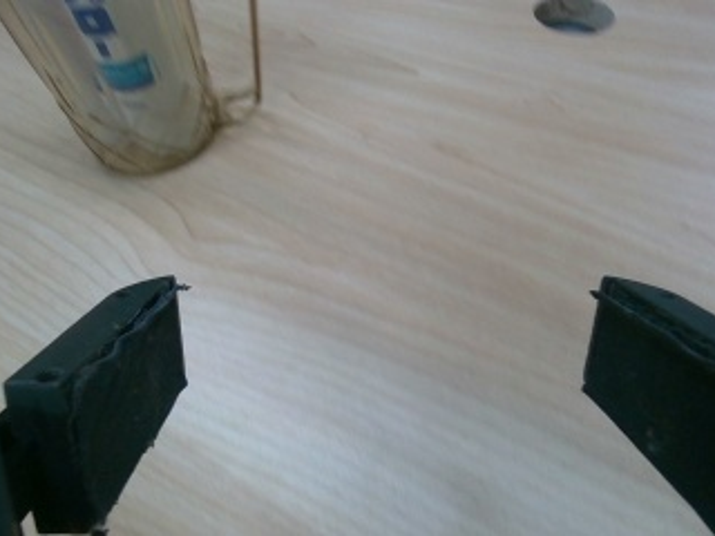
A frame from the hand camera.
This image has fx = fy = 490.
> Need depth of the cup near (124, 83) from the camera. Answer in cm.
20.2 cm
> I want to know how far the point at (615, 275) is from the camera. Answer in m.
0.201 m
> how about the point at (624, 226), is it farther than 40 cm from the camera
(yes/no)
no
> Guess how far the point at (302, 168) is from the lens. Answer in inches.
9.6 in
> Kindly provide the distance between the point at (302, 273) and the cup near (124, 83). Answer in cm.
11.1 cm
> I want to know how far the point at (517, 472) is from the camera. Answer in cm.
15.8 cm
